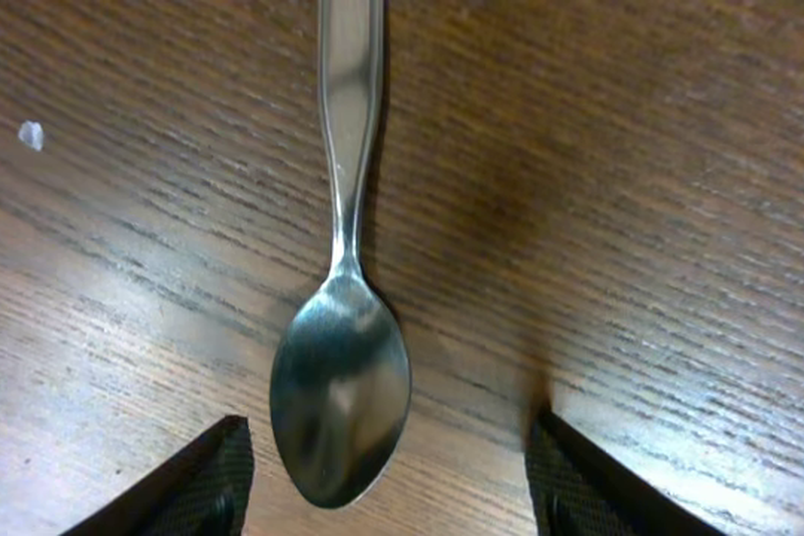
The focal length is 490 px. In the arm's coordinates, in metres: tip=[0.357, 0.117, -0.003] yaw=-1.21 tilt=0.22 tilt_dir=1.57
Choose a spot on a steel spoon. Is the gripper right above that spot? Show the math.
Steel spoon: pixel (340, 384)
Spot straight below the gripper: (388, 440)
Gap right in the image ~ -0.009 m
Gap up in the image ~ 0.012 m
Image right, in the arm's axes = (cos(yaw), sin(yaw)) = (cos(-1.21), sin(-1.21)) = (0.353, -0.936)
Image up, in the arm's axes = (-sin(yaw), cos(yaw)) = (0.936, 0.353)
Move = gap right * image right + gap up * image up = -0.009 * (0.353, -0.936) + 0.012 * (0.936, 0.353) = (0.008, 0.013) m
New position = tip + move = (0.357, 0.117) + (0.008, 0.013) = (0.365, 0.130) m
Length of the move = sqrt(0.008**2 + 0.013**2) = 0.015 m
Lined up (within 0.02 m)? 0.015 < 0.02, so yes
